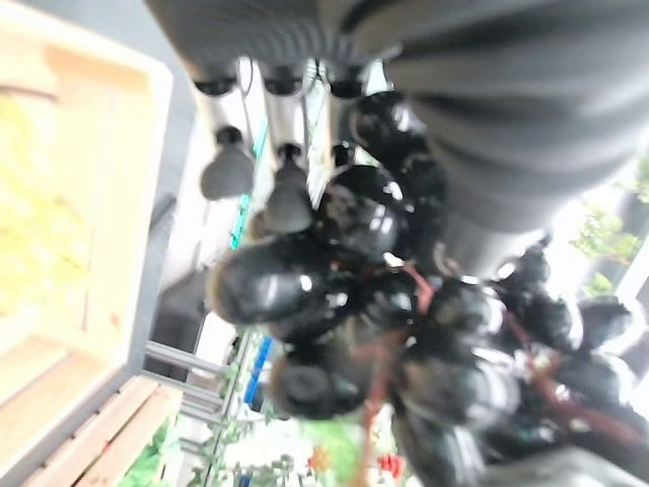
[request] which of pixel <24, 421> and pixel <440, 401> does the camera see from farther away
Answer in a sentence.
[reply] Pixel <24, 421> is further.
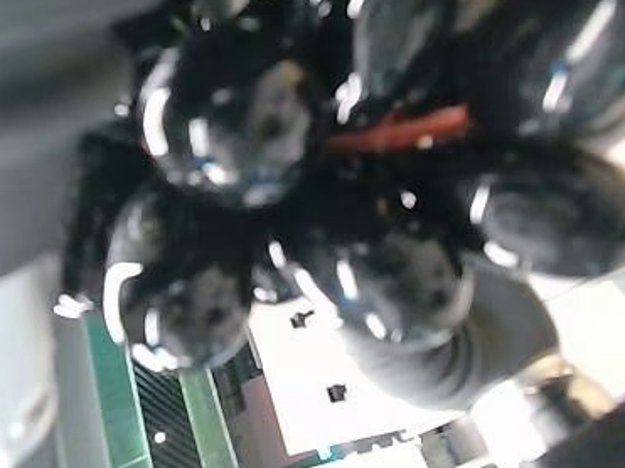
[request] which of pixel <619, 416> and pixel <523, 31> does the camera see from farther away
Answer in a sentence.
[reply] Pixel <619, 416> is further.
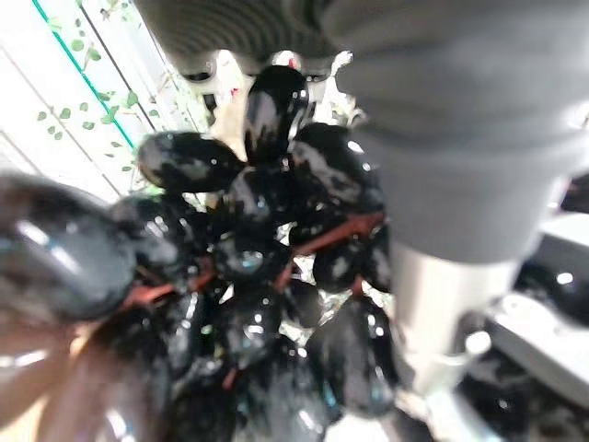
[request] which of pixel <282, 31> and pixel <518, 415> does the camera see from farther away
Answer in a sentence.
[reply] Pixel <518, 415> is further.
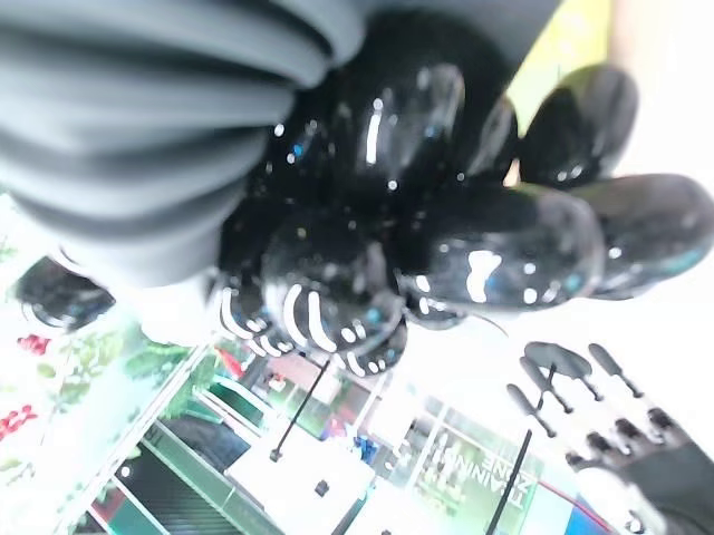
[request] which of pixel <247, 338> and pixel <424, 48> does the camera see from farther away
Answer in a sentence.
[reply] Pixel <247, 338> is further.
